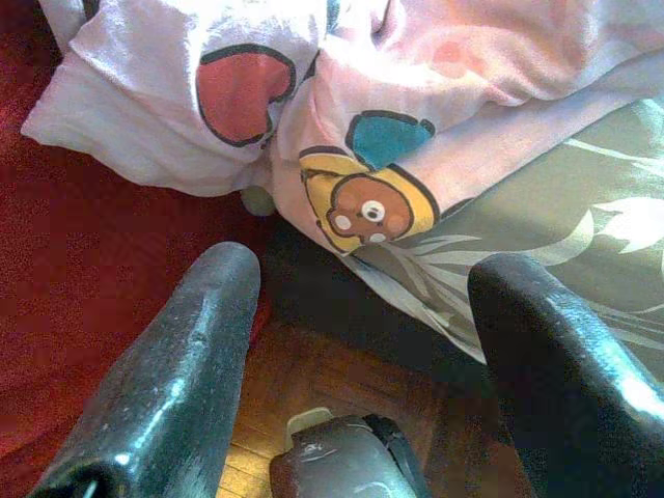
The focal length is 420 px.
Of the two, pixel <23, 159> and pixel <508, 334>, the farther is pixel <23, 159>.
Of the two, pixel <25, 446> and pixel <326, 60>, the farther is pixel <25, 446>.
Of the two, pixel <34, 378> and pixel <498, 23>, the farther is pixel <34, 378>.
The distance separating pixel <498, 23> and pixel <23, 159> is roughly 10.1 inches.
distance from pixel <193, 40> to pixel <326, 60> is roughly 2.7 inches
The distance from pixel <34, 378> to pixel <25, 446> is 2.3 inches.
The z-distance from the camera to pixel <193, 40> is 8.0 inches.
